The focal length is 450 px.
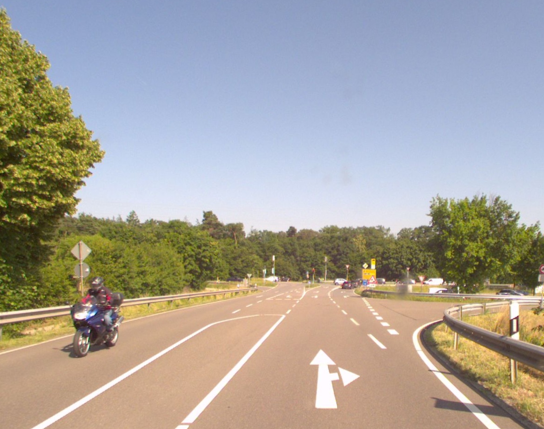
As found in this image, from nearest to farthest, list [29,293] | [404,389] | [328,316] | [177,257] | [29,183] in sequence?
1. [404,389]
2. [29,183]
3. [29,293]
4. [328,316]
5. [177,257]

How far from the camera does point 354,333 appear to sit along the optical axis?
44.4ft

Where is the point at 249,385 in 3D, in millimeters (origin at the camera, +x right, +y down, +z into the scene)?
(-313, 2557, 6580)

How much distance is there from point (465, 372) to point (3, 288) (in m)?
14.1

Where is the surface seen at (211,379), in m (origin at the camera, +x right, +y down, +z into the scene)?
(-0.94, 2.61, 7.05)

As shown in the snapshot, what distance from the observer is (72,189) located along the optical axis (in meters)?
15.1

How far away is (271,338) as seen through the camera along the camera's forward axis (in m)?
12.4

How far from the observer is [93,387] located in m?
6.69

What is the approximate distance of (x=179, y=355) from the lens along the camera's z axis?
9.41 meters

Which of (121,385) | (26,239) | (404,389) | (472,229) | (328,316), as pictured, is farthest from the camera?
(472,229)

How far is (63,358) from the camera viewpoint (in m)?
9.50

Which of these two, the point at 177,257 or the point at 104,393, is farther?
the point at 177,257

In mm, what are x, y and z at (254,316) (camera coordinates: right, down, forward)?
(-734, 4776, 21022)

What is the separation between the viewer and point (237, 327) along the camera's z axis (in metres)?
15.4

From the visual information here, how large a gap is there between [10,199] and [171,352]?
23.7 ft

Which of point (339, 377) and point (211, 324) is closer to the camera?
point (339, 377)

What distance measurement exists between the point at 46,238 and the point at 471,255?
35412 mm

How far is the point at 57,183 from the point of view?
49.1ft

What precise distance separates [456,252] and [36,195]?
35.2 metres

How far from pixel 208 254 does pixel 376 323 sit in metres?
52.1

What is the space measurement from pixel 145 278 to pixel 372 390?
43678 millimetres

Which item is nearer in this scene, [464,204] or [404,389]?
[404,389]

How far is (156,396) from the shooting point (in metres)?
5.97
